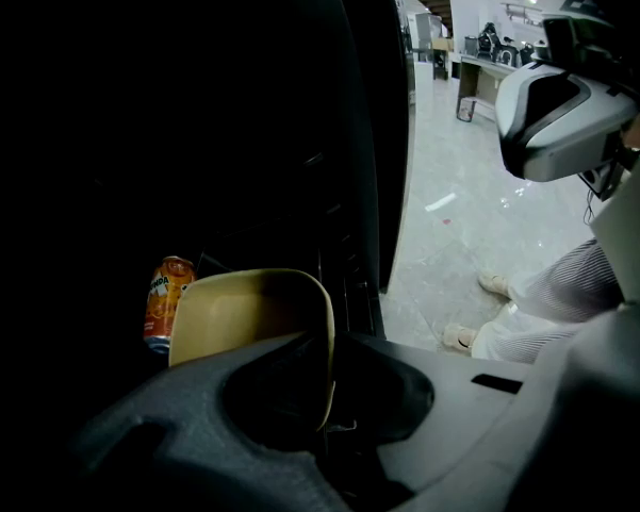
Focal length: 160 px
Which object has the greater depth, the spot at (x=182, y=318) or the spot at (x=428, y=296)?
Answer:
spot at (x=428, y=296)
The spot at (x=463, y=250) is how far from the camera (inches)? Digits only.
Answer:
24.3
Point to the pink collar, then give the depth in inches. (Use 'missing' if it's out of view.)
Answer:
missing
